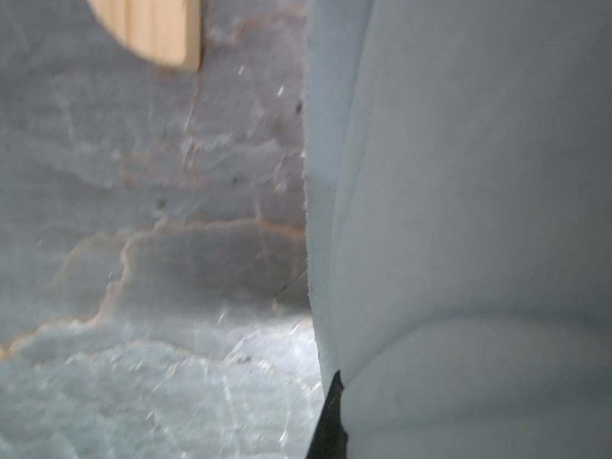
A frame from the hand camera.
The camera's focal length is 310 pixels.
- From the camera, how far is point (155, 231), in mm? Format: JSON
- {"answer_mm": 129}
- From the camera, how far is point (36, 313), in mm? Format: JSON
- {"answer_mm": 139}
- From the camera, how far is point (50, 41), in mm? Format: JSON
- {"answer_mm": 115}
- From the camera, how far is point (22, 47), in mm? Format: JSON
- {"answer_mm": 116}
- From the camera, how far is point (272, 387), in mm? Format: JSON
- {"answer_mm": 143}
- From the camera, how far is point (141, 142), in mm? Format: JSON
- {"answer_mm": 121}
